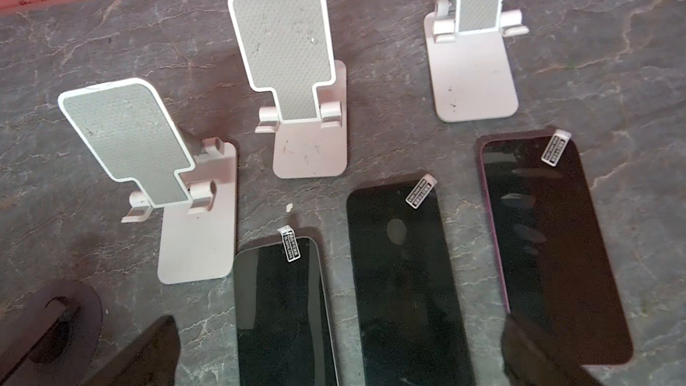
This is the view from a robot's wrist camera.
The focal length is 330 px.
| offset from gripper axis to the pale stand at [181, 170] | 0.11m left; 0.03m down |
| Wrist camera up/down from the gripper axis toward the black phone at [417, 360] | down |
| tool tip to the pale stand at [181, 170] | 0.18m |
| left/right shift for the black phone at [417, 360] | 0.06m right |
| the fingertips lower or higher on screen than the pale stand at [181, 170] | lower |
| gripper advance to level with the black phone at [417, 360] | 0.08m |
